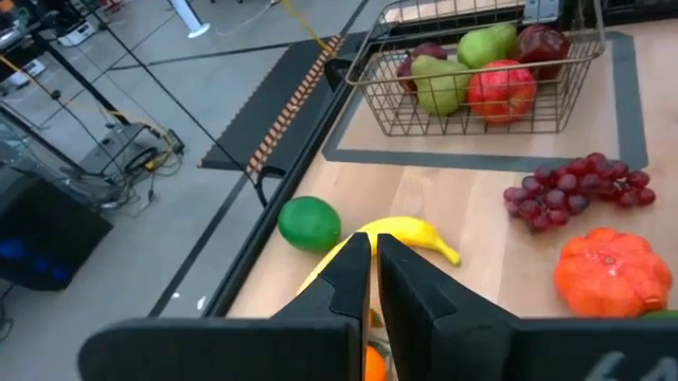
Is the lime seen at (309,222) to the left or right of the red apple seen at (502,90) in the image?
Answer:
Left
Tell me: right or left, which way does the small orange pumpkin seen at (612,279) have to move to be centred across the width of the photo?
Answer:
Left
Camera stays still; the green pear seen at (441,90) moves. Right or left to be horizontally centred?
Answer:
Left
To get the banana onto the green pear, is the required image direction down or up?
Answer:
Up
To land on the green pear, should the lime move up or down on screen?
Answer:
Up
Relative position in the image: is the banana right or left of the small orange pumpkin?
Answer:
Left
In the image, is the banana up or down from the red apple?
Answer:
Down
